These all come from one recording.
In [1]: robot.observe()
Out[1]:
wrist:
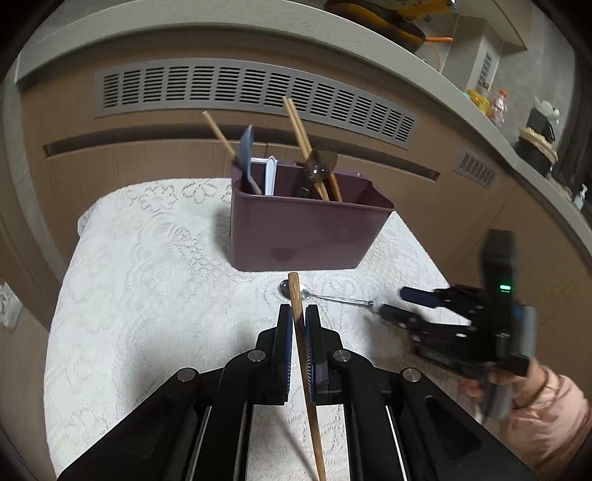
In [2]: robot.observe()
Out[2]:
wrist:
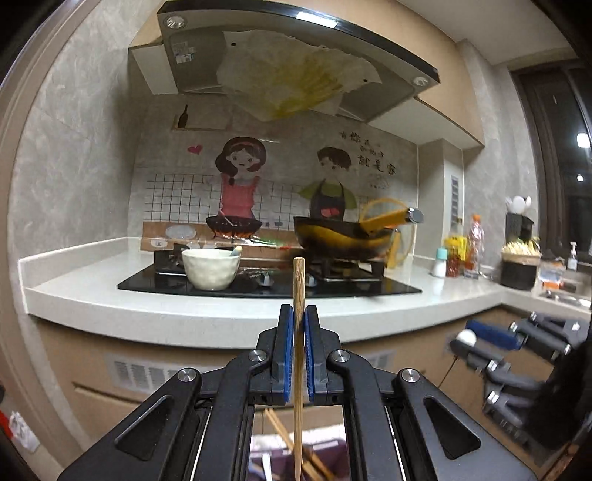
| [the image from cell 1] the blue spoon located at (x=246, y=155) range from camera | 21.7 centimeters. |
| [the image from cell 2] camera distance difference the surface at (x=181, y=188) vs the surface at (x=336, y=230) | 23.5 centimeters. |
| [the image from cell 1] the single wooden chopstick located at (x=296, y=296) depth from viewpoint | 13.0 centimeters. |
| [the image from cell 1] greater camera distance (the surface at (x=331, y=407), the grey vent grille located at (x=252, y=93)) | The grey vent grille located at (x=252, y=93). |
